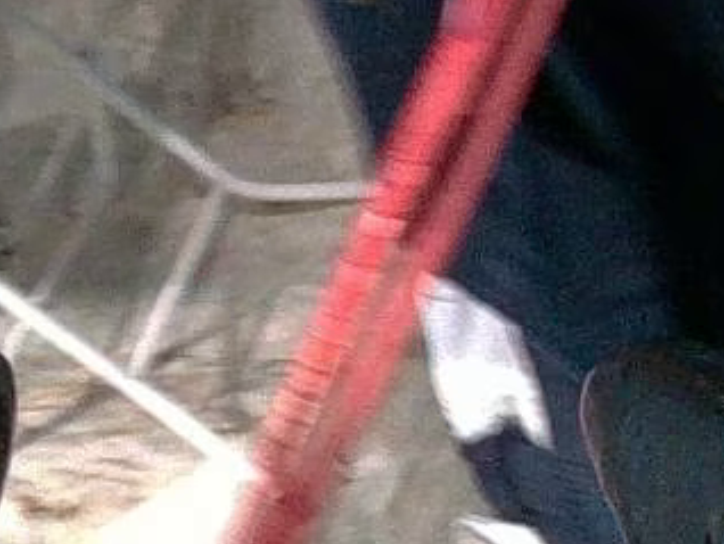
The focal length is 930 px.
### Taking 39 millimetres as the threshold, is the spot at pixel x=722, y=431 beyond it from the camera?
Yes.

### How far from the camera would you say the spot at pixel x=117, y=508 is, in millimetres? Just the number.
1125

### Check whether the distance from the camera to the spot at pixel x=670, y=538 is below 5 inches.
Yes.

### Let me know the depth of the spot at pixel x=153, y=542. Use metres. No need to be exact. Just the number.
1.07

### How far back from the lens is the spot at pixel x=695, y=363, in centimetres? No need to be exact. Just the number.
9

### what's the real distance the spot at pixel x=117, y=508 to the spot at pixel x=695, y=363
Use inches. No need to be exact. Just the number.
44

